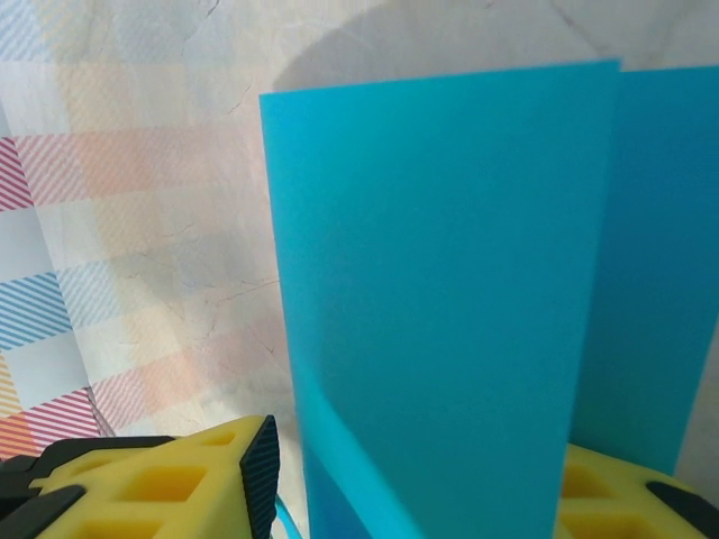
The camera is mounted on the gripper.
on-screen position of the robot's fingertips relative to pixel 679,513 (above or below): Above.
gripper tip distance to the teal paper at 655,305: 0.060 m.
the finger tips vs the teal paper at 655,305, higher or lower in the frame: Lower.
